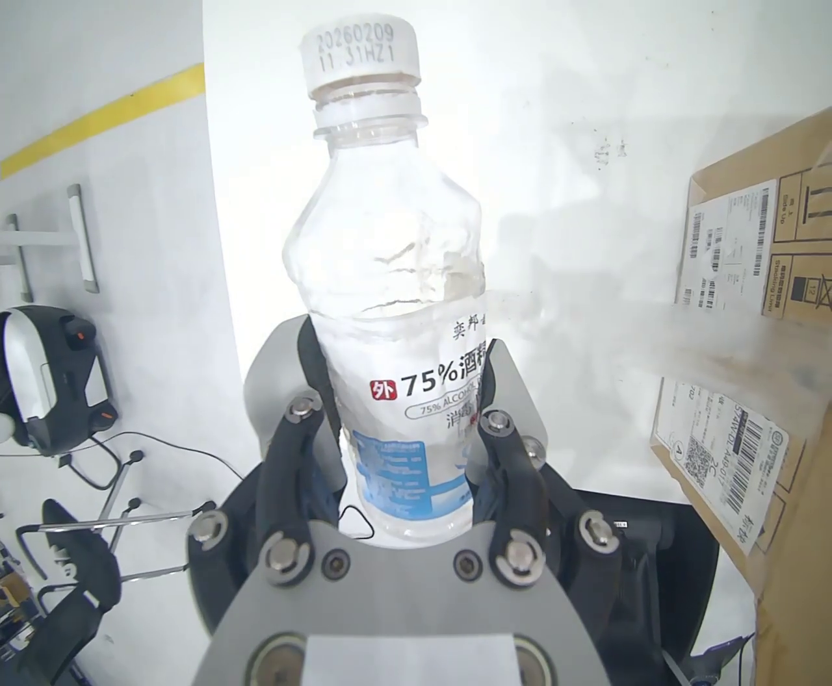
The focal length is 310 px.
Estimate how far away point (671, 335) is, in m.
0.25
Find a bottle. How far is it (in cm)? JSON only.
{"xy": [382, 260], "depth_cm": 8.1}
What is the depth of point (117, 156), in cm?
114.0
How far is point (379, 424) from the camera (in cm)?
10.6
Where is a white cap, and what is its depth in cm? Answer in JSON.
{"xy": [353, 46], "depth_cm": 7.1}
